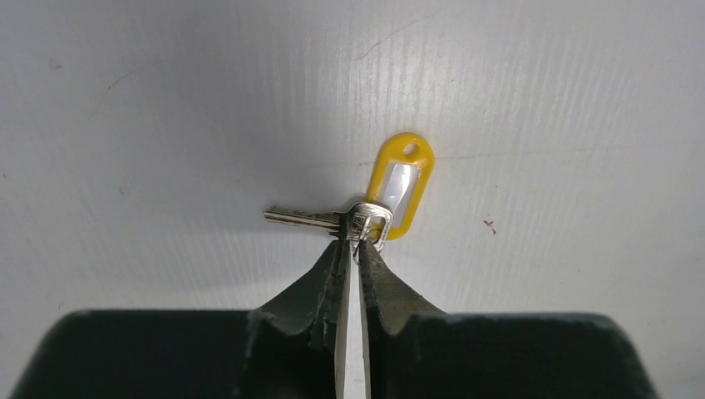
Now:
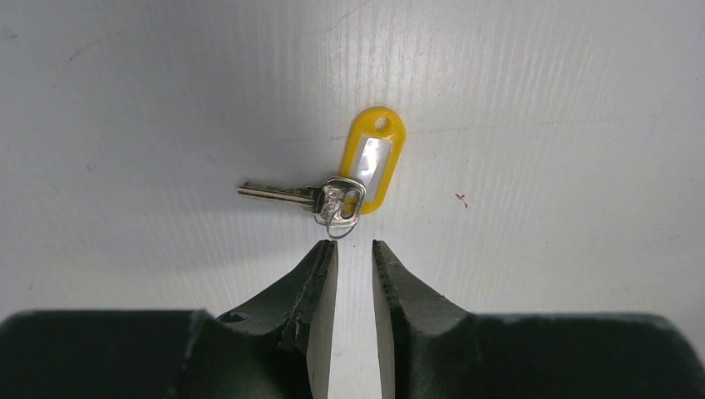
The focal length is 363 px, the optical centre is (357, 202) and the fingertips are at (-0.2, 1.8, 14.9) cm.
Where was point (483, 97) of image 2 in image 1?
[514, 124]
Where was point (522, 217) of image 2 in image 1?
[552, 244]
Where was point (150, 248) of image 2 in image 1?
[176, 270]
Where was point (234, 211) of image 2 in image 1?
[260, 235]
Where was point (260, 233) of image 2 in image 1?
[284, 257]
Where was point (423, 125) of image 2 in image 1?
[452, 151]
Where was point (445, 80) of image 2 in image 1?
[475, 106]
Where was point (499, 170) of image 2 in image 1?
[529, 197]
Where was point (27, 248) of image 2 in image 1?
[59, 268]
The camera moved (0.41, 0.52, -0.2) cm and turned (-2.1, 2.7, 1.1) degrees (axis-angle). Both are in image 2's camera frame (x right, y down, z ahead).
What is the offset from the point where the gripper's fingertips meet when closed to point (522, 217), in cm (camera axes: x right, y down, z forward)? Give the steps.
In image 1: (552, 244)
Lens distortion: small
Without the rotation = (552, 244) rotated by (2.1, -2.7, -1.1) degrees = (531, 226)
Shift in x = 531 − 522 = 9 px, too small to triangulate
Depth by eye ≈ 19.5 cm
Right of the camera = (x − centre x) × depth / focal length = (522 − 357) × 19.5 / 363 = 8.9 cm
Down from the camera = (y − centre y) × depth / focal length = (217 − 202) × 19.5 / 363 = 0.8 cm
From the fingertips = (right, down, depth) − fingertips = (8.9, 0.8, 19.5) − (-0.2, 1.8, 14.9) = (9.1, -1.0, 4.6) cm
Would the fingertips close on that exact spot? no
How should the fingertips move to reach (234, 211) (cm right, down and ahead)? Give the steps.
In image 1: (260, 235)
Lens distortion: small
Without the rotation = (260, 235) rotated by (2.1, -2.7, -1.1) degrees = (242, 224)
Shift in y = 224 − 211 = 13 px
Pixels from centre = 224 − 202 = 22 px
Depth = (focal length × move down − pixels from centre × move ahead) / shift = (363 × 0.52 − 22 × (-0.2)) / 13 = (188.76 − (-4.4)) / 13 = 193.16 / 13 = 14.9 cm
Right of the camera = (x − centre x) × depth / focal length = (234 − 357) × 14.9 / 363 = -5.0 cm
Down from the camera = (y − centre y) × depth / focal length = (211 − 202) × 14.9 / 363 = 0.4 cm
From the fingertips = (right, down, depth) − fingertips = (-5.0, 0.4, 14.9) − (-0.2, 1.8, 14.9) = (-4.8, -1.4, 0.0) cm
Would the fingertips close on that exact spot? maybe
